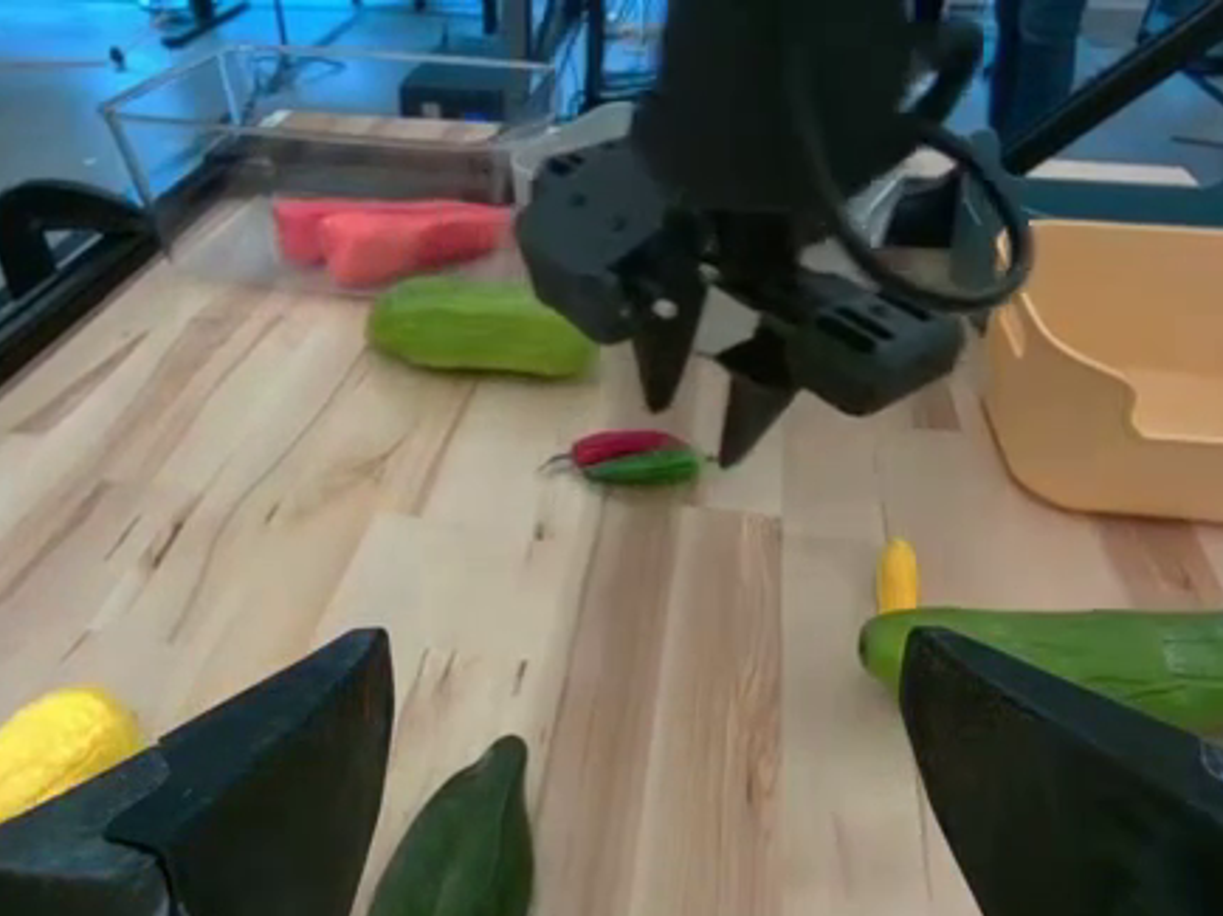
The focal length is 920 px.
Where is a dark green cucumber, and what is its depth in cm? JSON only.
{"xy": [452, 897], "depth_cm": 24.1}
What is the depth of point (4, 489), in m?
0.41
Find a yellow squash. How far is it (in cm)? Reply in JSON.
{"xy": [69, 737], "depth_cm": 26.6}
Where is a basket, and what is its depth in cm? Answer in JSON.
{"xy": [1221, 364], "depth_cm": 47.0}
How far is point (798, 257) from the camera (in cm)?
30.6
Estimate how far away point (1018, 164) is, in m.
0.57
